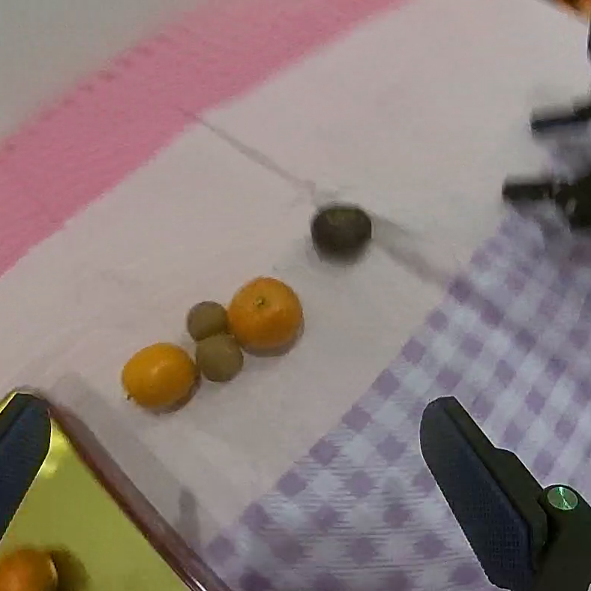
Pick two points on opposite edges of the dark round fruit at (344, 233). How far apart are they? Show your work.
True size ≈ 3.9 cm
Endpoints: (310, 231), (372, 235)
Apparent size = √((372 - 310)² + (235 - 231)²) = 62 px
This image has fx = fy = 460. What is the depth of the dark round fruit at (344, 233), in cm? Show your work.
Distance from the camera = focal length · true size / apparent size = 460 · 3.9 / 62 = 28.9 cm
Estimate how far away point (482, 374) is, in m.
0.230
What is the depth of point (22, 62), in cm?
38.3
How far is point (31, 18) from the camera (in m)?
0.361
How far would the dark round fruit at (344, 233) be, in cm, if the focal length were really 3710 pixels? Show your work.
Distance from the camera = focal length · true size / apparent size = 3710 · 3.9 / 62 = 233.4 cm
